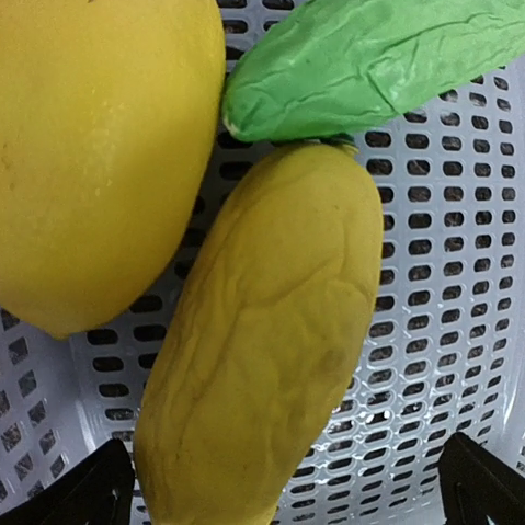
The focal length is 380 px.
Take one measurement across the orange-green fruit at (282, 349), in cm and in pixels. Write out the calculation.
True size ≈ 3.9 cm
Endpoints: (178, 309), (350, 376)
Apparent size = sqrt((350 - 178)^2 + (376 - 309)^2) = 185 px
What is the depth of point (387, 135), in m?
0.121
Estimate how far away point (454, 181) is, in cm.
12.9
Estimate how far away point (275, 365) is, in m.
0.068
